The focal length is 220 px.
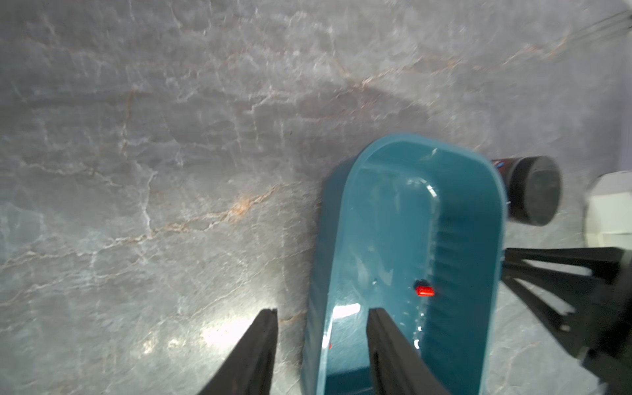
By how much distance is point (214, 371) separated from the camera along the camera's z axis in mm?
179

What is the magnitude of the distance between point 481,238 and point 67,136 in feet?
1.075

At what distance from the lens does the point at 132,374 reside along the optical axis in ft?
0.521

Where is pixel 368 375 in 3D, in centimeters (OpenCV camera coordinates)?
(4.9, 16.7, 21.9)

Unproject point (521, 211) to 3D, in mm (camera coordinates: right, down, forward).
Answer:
(207, 16, 227)

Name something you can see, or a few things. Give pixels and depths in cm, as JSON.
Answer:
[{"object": "black round canister", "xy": [533, 189], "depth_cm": 22.4}]

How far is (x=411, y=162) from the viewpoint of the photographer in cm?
20.9

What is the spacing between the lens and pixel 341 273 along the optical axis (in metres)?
0.214

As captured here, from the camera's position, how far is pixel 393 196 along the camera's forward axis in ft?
0.751

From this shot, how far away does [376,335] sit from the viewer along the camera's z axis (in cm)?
7.8

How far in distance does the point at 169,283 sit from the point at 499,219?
0.906 ft

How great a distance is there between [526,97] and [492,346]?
13.01 inches

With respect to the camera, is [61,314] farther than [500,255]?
No

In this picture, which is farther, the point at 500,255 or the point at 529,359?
the point at 529,359

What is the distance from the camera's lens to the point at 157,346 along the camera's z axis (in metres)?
0.164

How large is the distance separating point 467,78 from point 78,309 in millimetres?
411

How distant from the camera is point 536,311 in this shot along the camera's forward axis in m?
0.183

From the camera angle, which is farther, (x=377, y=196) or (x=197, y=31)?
(x=377, y=196)
